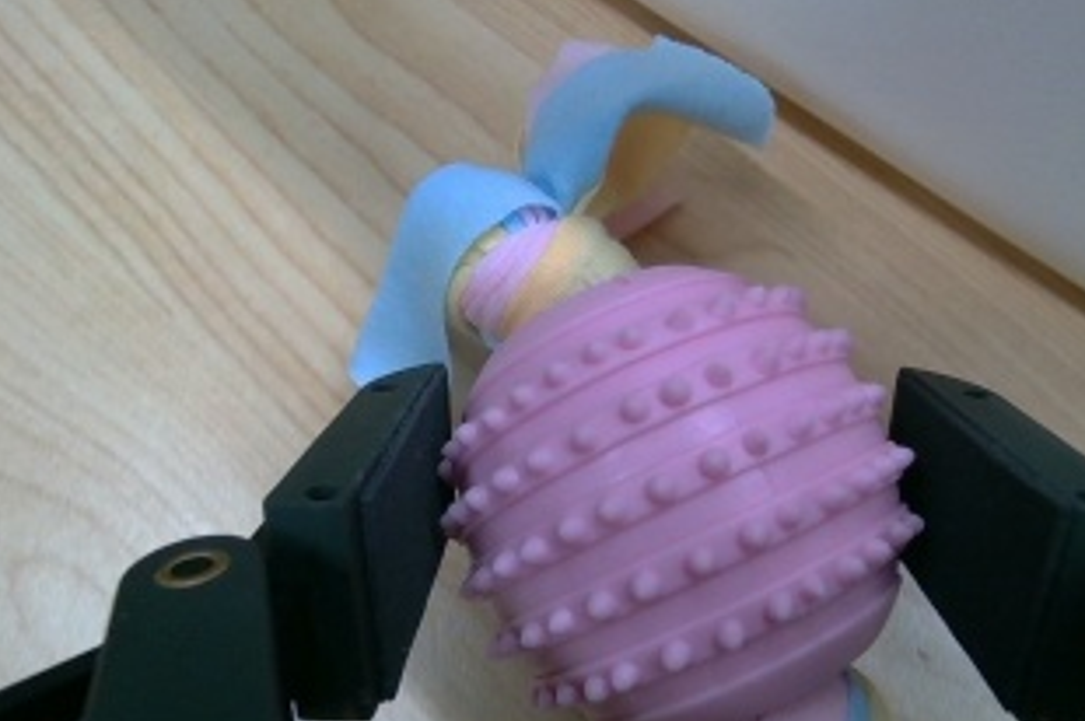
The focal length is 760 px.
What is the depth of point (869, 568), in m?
0.075
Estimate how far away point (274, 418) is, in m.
0.131
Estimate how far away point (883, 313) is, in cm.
13.9
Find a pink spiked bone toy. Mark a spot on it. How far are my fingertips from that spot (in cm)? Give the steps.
Where the fingertips would meet: pixel (667, 439), depth ≈ 11.2 cm
Pink spiked bone toy: pixel (684, 523), depth ≈ 7.1 cm
Ahead = object depth - fingertip depth = 7.1 - 11.2 = -4.1 cm
Right of the fingertips ≈ -0.2 cm
Down from the fingertips ≈ 0.5 cm
Straight-line distance = sqrt(ahead^2 + right^2 + down^2) = sqrt((-4.1)^2 + (-0.2)^2 + 0.5^2) = 4.1 cm
